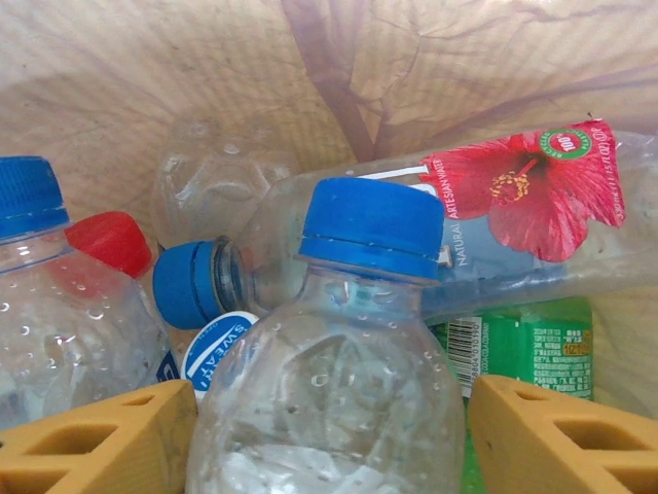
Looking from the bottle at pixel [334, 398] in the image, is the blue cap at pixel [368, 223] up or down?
Up
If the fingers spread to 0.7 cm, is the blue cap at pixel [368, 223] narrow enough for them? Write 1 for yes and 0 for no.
0
